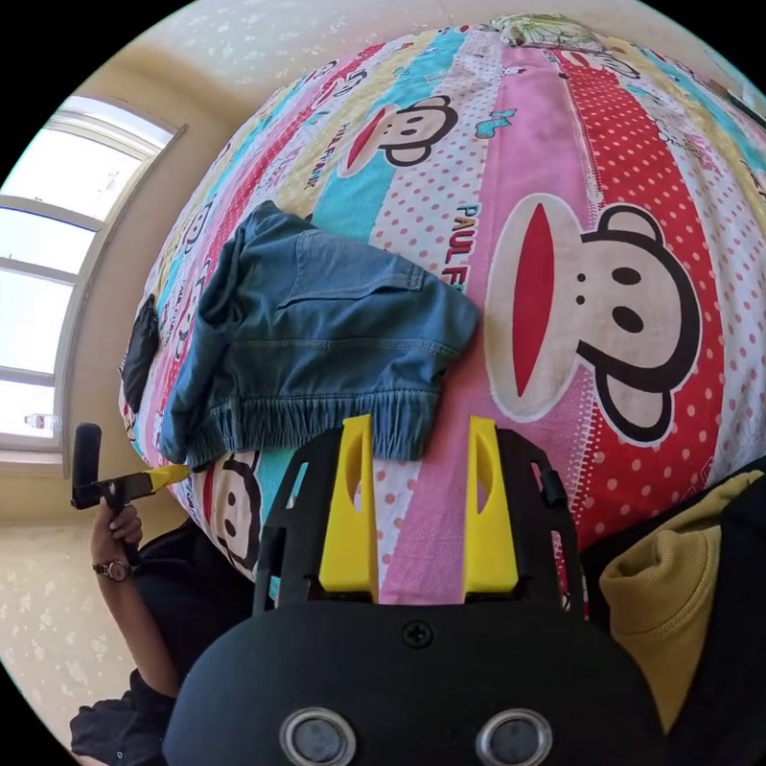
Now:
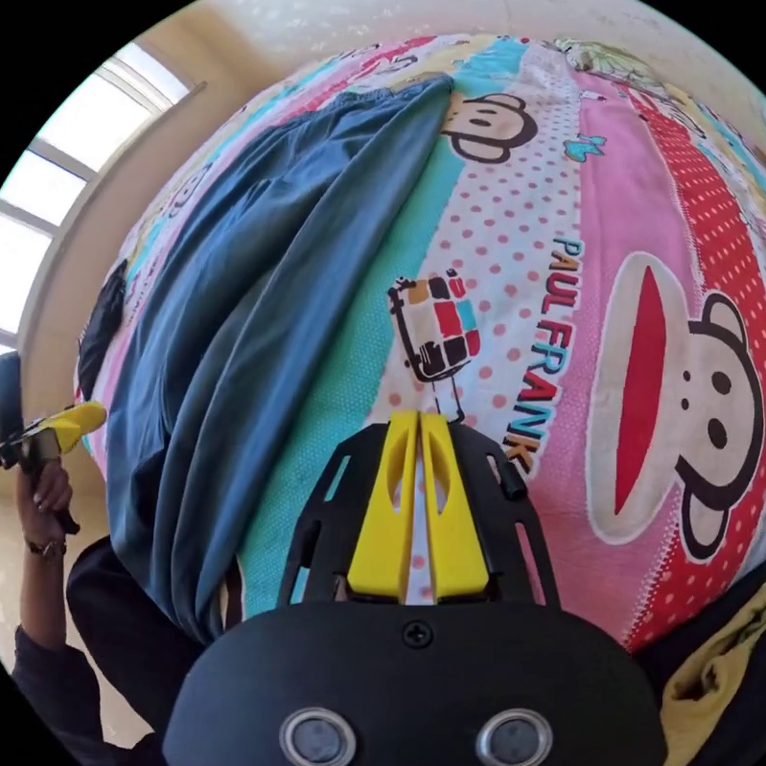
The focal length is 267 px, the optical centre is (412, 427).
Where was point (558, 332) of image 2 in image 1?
[457, 273]
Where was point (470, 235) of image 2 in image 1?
[396, 222]
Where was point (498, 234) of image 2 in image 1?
[416, 216]
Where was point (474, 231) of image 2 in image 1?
[399, 219]
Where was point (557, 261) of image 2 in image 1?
[458, 223]
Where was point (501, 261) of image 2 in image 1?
[417, 235]
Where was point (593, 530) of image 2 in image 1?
[502, 412]
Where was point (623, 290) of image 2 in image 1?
[513, 228]
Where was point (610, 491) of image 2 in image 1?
[510, 380]
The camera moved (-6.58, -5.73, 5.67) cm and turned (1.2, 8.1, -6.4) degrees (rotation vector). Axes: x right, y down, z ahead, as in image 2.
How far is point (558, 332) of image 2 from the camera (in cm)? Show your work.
Match in image 1: (457, 273)
Lens distortion: too large to triangulate
Depth by eye: about 14.1 cm
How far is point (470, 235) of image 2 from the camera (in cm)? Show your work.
Match in image 1: (396, 222)
Lens distortion: too large to triangulate
Depth by eye: about 16.2 cm
